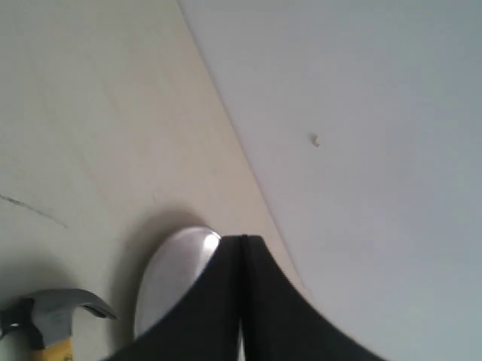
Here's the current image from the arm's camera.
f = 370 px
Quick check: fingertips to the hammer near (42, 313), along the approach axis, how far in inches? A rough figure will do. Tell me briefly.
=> The hammer near (42, 313) is 5 inches ahead.
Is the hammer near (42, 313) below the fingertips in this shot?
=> Yes.
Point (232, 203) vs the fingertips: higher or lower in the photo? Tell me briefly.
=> In the photo, point (232, 203) appears higher than the fingertips.
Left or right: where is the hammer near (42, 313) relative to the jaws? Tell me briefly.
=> Pretty sure it's left.
